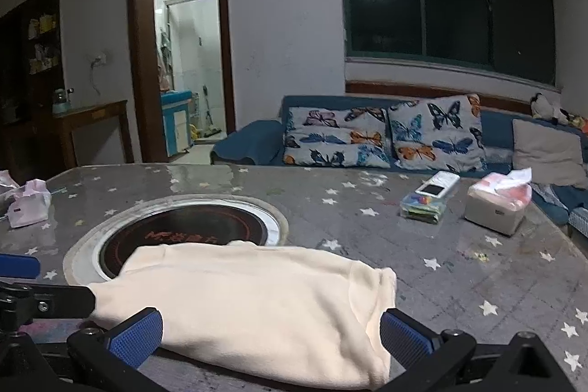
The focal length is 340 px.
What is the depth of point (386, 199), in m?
0.542
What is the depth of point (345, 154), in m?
1.790
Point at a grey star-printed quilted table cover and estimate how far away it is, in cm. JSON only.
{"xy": [476, 280], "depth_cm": 32.4}
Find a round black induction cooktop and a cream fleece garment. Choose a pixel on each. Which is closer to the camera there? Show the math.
Round black induction cooktop: pixel (201, 223), depth ~ 50.3 cm
Cream fleece garment: pixel (294, 315), depth ~ 26.5 cm
Compare the depths: 26.5 < 50.3
Closer to the camera: cream fleece garment
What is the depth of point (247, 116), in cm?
230.8
